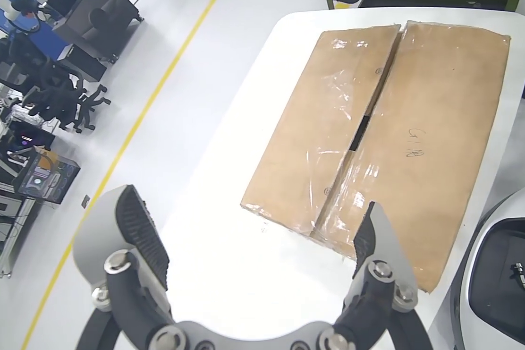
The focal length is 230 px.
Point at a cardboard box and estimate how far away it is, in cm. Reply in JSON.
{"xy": [415, 160], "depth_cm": 23.7}
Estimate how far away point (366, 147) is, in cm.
26.7
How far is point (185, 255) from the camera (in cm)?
56.1
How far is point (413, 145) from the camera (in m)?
0.242
